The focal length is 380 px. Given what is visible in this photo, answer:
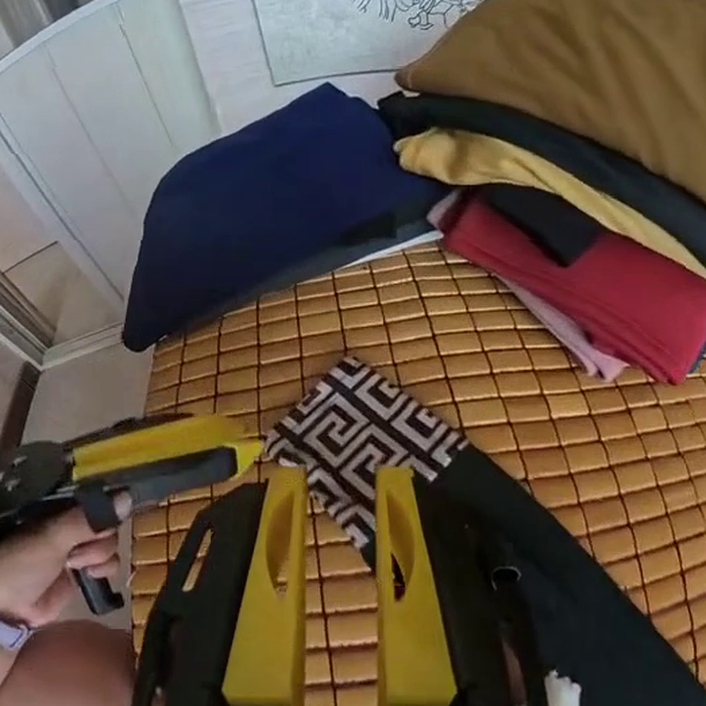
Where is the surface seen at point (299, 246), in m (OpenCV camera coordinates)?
(-0.038, -0.078, 0.276)

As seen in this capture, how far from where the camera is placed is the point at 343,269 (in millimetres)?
286

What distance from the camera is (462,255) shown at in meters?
0.280

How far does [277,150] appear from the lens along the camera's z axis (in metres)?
0.297

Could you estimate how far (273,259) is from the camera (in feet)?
0.904

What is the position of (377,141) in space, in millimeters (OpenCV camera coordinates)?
(19, -164, 279)

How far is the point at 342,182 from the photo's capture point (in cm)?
27.9

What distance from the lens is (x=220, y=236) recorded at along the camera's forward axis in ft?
0.944

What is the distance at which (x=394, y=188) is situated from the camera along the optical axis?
0.275 meters

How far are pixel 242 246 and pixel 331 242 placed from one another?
0.066m

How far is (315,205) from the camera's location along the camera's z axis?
0.280 metres

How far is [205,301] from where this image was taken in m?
0.277

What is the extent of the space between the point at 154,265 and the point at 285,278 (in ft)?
0.394

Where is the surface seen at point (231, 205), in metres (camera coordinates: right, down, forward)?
(-0.093, -0.121, 0.293)
